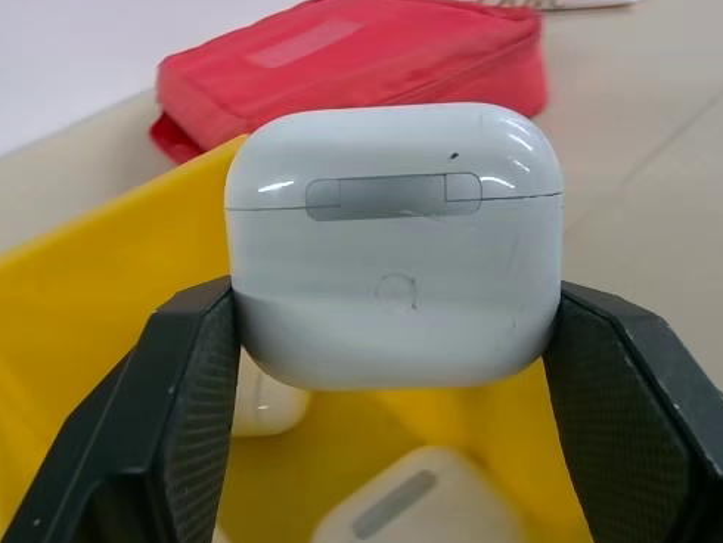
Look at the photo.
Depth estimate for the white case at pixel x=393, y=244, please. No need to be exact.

~9 centimetres

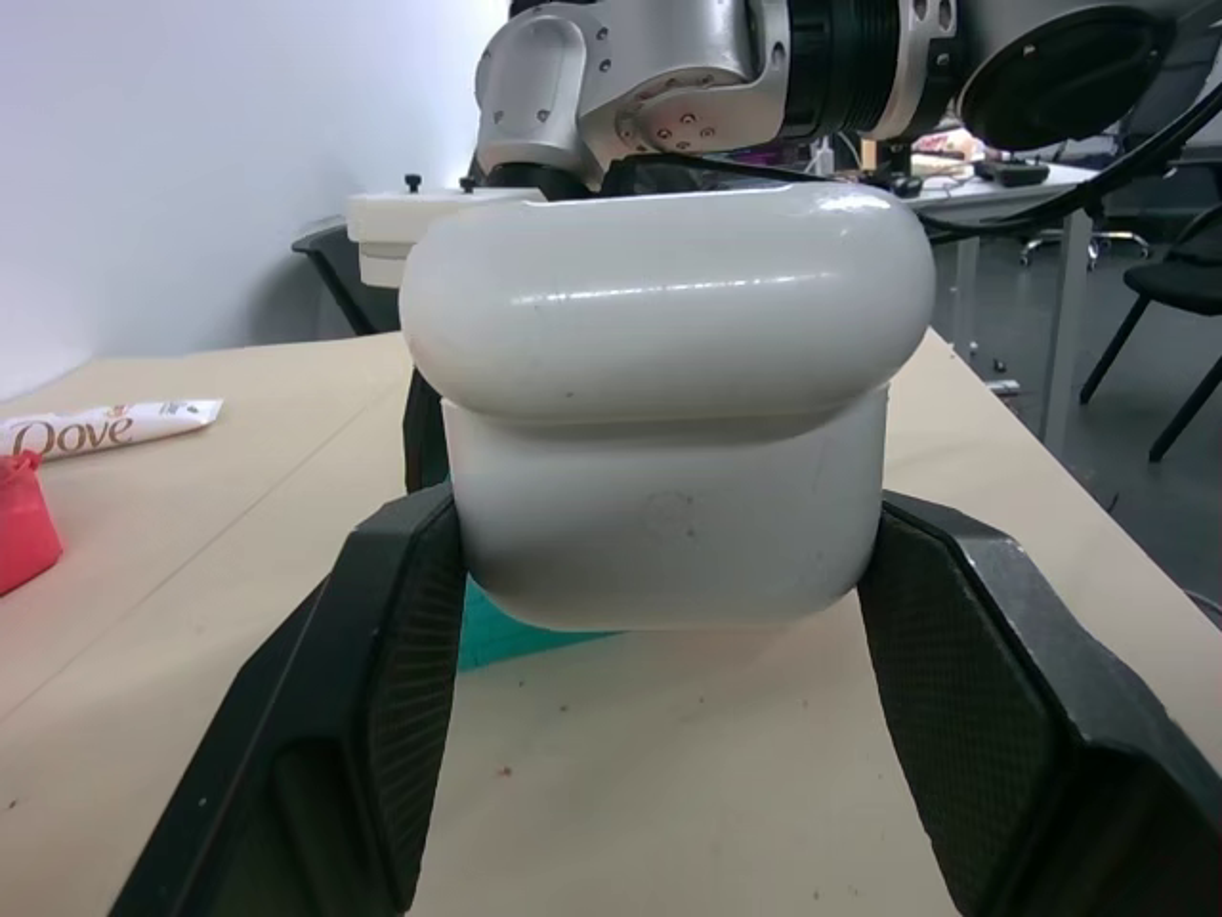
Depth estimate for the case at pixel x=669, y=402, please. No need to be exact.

~8 centimetres

